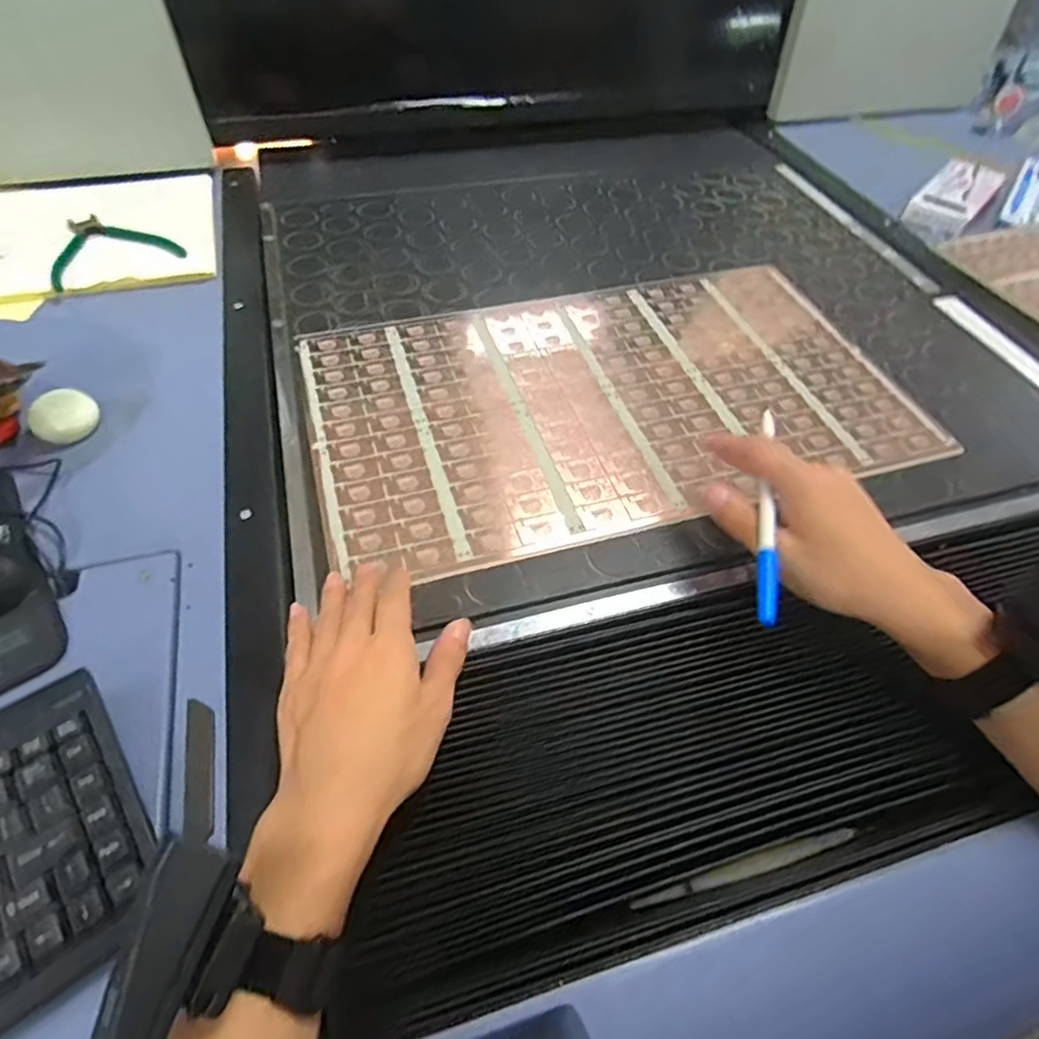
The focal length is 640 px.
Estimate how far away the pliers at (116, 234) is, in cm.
68.2
